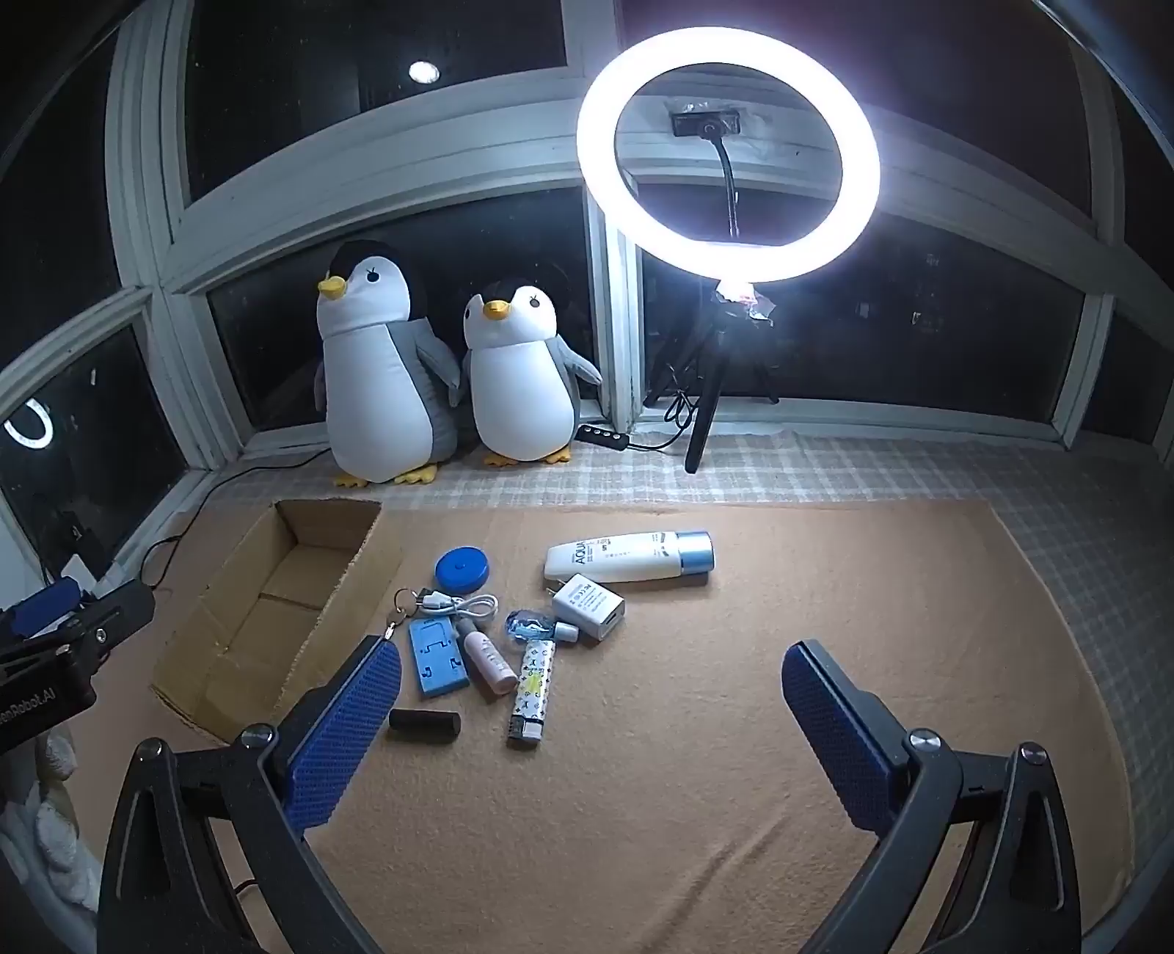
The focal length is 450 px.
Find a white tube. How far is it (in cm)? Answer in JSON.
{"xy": [629, 558], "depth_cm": 37.4}
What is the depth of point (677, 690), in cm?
30.3
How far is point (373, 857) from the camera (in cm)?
20.7
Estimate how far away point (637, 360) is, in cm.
53.7
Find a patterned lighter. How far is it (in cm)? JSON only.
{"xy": [532, 697], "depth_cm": 29.7}
